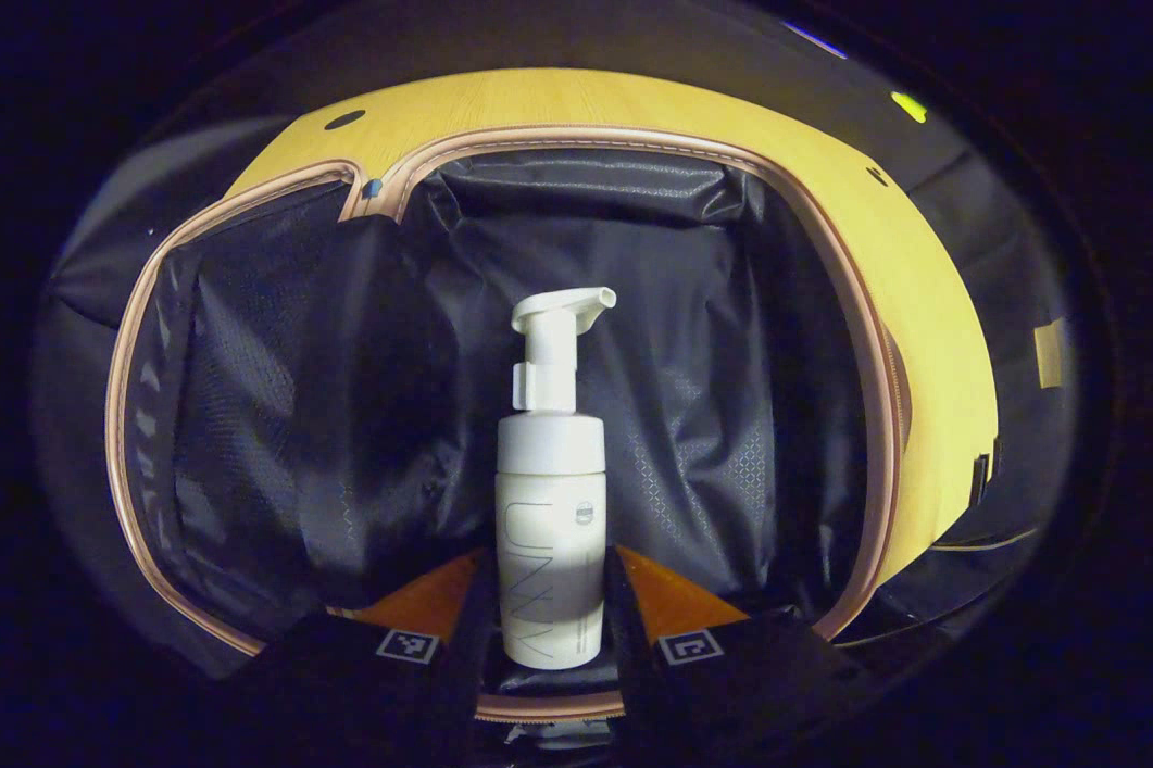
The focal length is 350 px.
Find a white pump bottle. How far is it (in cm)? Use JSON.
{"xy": [551, 511], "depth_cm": 10.1}
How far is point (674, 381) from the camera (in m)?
0.178
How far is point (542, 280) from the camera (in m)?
0.177
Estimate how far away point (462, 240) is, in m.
0.176
